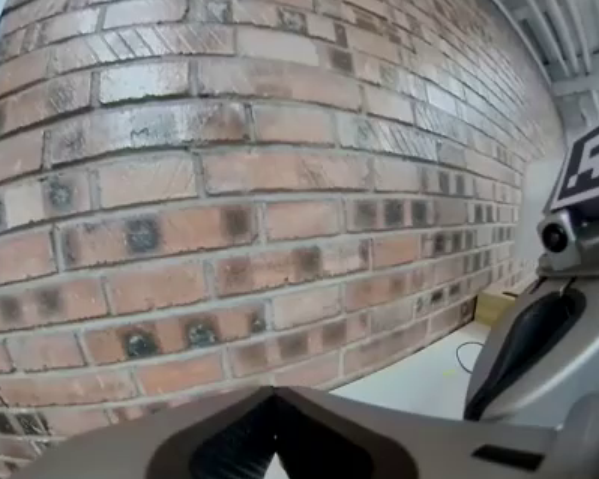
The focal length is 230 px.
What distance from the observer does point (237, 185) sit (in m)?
0.257

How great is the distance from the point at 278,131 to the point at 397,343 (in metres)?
0.412

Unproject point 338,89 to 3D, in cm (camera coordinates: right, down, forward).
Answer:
(6.1, -22.1, 31.2)

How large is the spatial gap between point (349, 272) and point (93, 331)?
0.349 m

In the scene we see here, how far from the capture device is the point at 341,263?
0.326 metres

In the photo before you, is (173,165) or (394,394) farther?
(394,394)

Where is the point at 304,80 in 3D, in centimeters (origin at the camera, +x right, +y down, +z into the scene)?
(1.1, -22.0, 28.8)

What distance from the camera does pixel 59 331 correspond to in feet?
0.535

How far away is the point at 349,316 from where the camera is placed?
0.339 meters

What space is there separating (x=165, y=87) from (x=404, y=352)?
0.578 metres

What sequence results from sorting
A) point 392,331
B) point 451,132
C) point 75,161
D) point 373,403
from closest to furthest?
point 75,161
point 373,403
point 392,331
point 451,132

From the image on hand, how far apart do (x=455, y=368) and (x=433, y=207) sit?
309 millimetres

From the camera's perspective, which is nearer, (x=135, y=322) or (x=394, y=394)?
(x=135, y=322)

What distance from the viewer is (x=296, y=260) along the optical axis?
29.4cm

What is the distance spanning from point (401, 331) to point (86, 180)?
535 mm

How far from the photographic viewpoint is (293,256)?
0.957 ft

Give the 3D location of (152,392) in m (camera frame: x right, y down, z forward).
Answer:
(-0.187, 0.196, 0.212)

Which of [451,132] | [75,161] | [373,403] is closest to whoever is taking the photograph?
[75,161]

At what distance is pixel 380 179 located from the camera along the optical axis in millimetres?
351

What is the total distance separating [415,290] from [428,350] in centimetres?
15.4

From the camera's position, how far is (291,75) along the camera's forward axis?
0.280 metres

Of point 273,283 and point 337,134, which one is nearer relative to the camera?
point 273,283

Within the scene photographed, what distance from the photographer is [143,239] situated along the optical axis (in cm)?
21.2
